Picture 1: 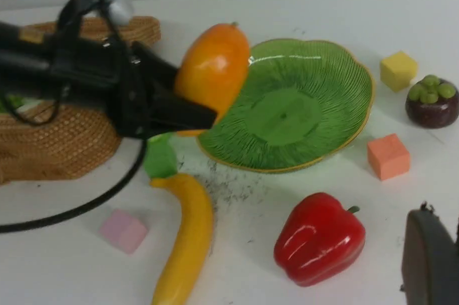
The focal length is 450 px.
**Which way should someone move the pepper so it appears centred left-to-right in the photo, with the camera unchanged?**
left

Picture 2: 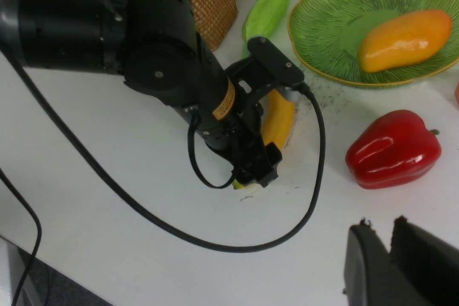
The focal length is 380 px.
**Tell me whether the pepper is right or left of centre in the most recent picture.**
right

